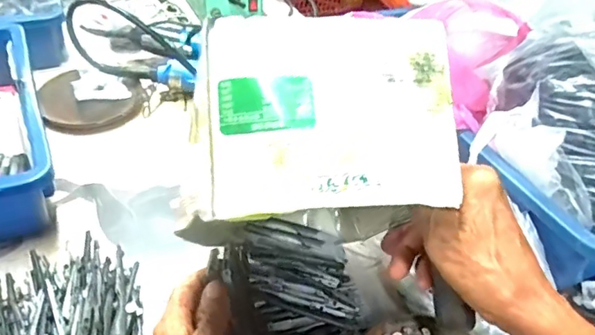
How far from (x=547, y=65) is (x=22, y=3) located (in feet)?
1.952

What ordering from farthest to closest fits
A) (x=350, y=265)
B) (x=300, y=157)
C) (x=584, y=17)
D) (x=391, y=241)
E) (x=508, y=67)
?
(x=584, y=17), (x=508, y=67), (x=350, y=265), (x=391, y=241), (x=300, y=157)

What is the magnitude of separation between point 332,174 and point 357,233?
0.175 meters

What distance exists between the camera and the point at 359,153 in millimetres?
241

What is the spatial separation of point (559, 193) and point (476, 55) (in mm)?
171

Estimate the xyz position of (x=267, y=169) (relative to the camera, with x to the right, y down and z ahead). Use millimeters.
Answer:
(-14, 1, 236)

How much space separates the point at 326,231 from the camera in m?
0.402

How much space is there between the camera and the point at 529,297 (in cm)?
26.0

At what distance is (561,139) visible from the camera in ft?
1.481

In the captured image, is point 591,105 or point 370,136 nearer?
point 370,136

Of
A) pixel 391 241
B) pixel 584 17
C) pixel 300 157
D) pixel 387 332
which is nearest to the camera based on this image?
pixel 300 157

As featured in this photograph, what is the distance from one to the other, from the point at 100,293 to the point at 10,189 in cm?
11.7

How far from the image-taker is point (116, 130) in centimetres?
56.6

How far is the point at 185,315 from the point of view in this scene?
330mm

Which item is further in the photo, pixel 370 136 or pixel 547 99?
pixel 547 99

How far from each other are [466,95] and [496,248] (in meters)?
0.290

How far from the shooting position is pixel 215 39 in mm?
252

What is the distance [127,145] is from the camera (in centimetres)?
55.3

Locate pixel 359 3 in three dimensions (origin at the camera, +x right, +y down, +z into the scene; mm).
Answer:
(129, -344, 1088)

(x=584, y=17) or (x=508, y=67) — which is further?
(x=584, y=17)

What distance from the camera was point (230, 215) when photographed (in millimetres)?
233

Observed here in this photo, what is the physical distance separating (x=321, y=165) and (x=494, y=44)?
1.229ft

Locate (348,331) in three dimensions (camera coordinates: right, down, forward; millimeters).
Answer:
(37, 120, 376)
